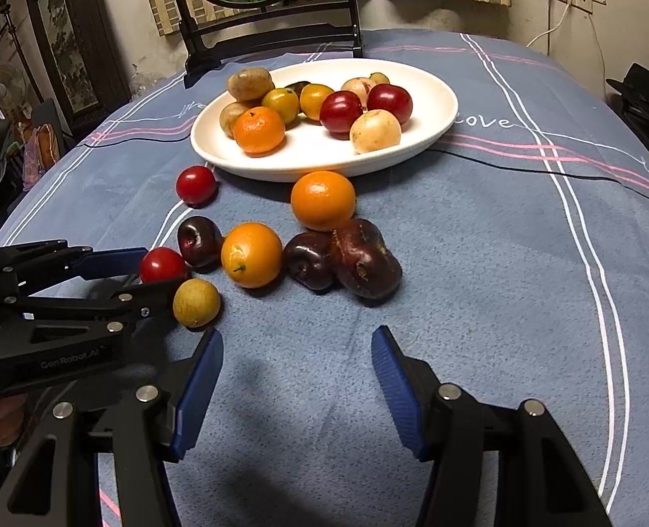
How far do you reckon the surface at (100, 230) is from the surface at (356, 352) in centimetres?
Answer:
24.9
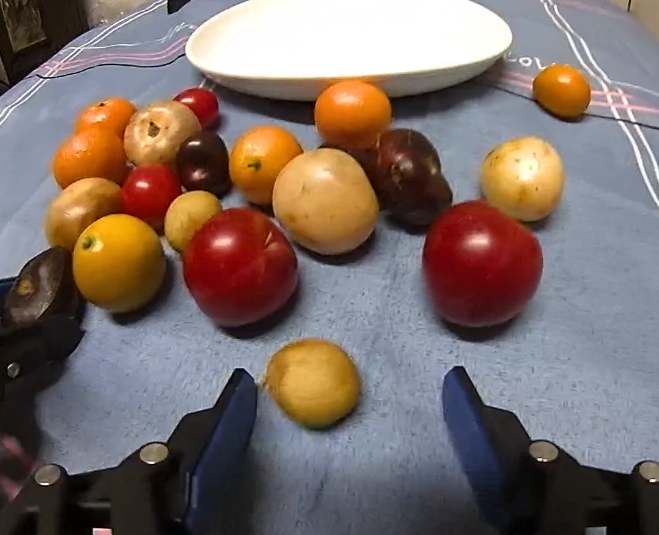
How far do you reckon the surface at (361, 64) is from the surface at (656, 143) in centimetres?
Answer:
22.2
